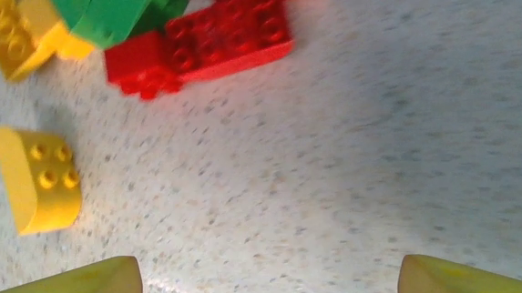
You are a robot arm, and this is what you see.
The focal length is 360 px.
(1) Compared with the red brick at (230,36), does the lone yellow brick at (36,179) have more room between it and the photo's top edge?
Solution: Yes
(2) Suppose each object is pasted where the other one was. Is the lone yellow brick at (36,179) now to the left or right of the red brick at (230,36)?
Solution: Right
(3) Suppose the lone yellow brick at (36,179) is moved to where the red brick at (230,36) now sits. Which way does it go in the image, right or left?
Solution: Right
(4) Reading the photo as a north-up map, which of the lone yellow brick at (36,179) or the red brick at (230,36) would you reach first when walking in from its southern edge?
Solution: The lone yellow brick
